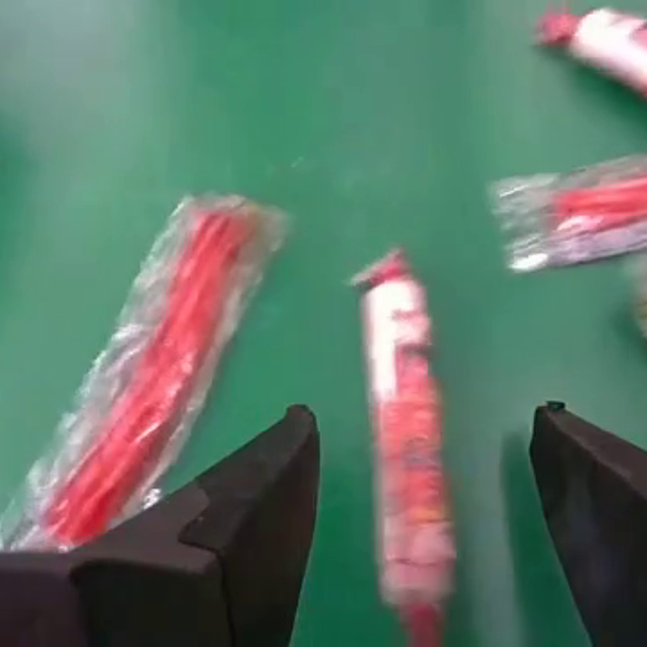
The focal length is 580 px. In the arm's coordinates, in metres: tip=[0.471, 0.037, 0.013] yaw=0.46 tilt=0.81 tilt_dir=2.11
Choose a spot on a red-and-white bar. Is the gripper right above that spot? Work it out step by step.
Red-and-white bar: pixel (405, 405)
Going straight down, the gripper lands at: (429, 436)
Gap right in the picture ~ -0.004 m
Gap up in the picture ~ 0.006 m
Picture right, in the arm's axes = (cos(yaw), sin(yaw)) = (cos(0.46), sin(0.46)) = (0.896, 0.444)
Picture up, in the arm's axes = (-sin(yaw), cos(yaw)) = (-0.444, 0.896)
Move = gap right * picture right + gap up * picture up = -0.004 * (0.896, 0.444) + 0.006 * (-0.444, 0.896) = (-0.006, 0.004) m
Goal = tip + move = (0.471, 0.037) + (-0.006, 0.004) = (0.465, 0.041) m
Length of the move = sqrt((-0.006)**2 + 0.004**2) = 0.007 m
Lined up (within 0.02 m)? 0.007 < 0.02, so yes
